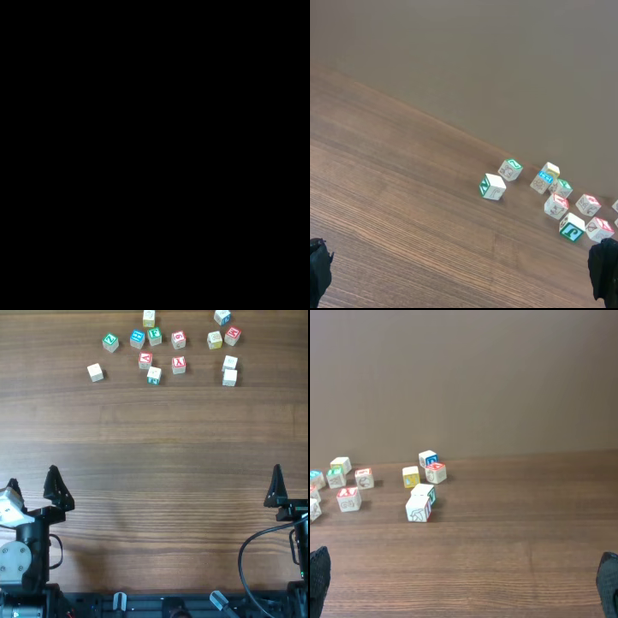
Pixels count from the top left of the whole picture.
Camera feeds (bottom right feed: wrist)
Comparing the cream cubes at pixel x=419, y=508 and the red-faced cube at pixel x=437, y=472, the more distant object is the red-faced cube.
